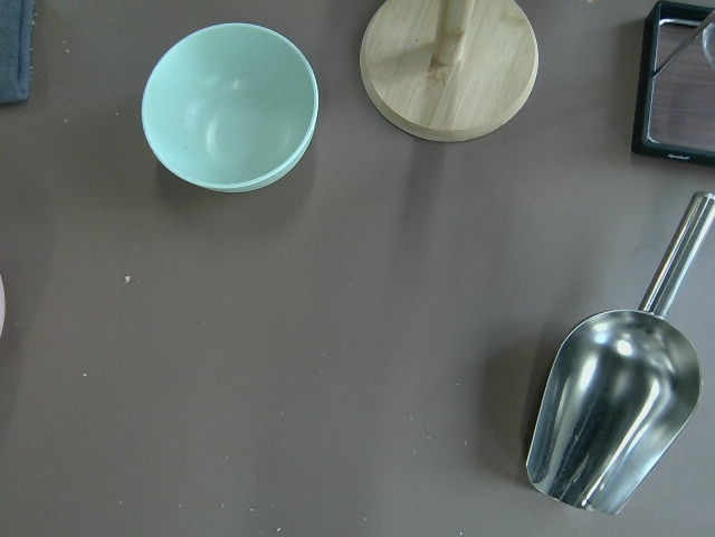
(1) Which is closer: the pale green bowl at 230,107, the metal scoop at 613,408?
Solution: metal scoop
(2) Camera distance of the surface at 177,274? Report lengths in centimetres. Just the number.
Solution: 42.4
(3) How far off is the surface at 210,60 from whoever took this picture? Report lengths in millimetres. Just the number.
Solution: 415
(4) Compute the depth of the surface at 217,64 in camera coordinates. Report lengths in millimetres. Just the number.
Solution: 419
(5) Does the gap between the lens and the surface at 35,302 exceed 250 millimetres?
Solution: yes
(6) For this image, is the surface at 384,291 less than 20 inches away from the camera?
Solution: yes
